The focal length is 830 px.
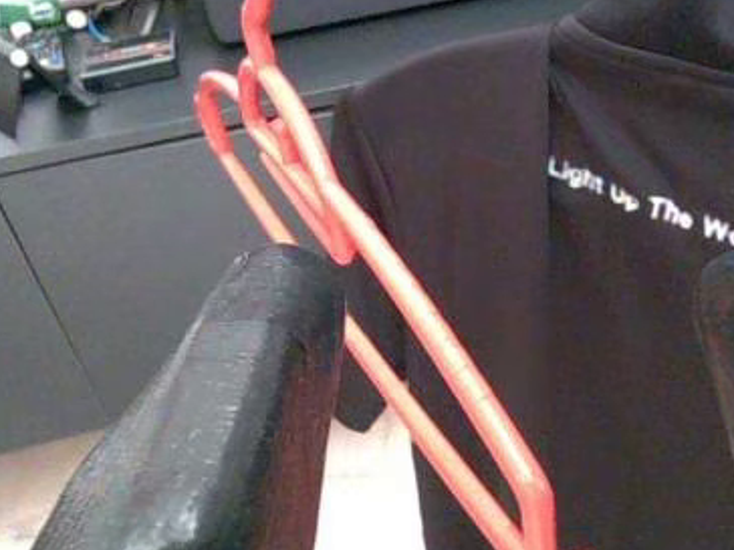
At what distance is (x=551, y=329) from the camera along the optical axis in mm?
418

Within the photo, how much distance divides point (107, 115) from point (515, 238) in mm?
533

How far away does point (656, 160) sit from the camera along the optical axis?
33.5 cm

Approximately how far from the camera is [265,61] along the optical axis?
0.844 ft

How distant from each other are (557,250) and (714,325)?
0.307 m

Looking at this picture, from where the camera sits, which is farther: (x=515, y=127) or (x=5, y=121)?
(x=5, y=121)

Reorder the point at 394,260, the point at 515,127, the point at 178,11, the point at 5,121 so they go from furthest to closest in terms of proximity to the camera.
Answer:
1. the point at 178,11
2. the point at 5,121
3. the point at 515,127
4. the point at 394,260

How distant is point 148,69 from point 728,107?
2.226 feet

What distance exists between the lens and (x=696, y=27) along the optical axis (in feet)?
0.937

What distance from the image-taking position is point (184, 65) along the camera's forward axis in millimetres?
872

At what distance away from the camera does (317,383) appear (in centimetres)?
8.3

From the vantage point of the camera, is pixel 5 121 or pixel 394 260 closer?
pixel 394 260

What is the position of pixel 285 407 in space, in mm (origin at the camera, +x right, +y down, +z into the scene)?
(-7, 11, 70)

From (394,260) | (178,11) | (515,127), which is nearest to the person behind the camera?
(394,260)

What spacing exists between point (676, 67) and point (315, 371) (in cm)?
27.0

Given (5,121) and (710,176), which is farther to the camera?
(5,121)

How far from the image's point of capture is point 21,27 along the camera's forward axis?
99.9cm

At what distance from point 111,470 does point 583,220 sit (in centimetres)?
33.6

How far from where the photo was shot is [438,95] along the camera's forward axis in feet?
1.314

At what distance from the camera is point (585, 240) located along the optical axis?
0.382 meters

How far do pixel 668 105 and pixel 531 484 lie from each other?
0.196 meters

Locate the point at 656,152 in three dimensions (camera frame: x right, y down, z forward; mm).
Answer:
(122, -52, 334)

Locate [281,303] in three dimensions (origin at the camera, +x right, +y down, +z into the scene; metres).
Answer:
(-0.008, 0.003, 0.081)
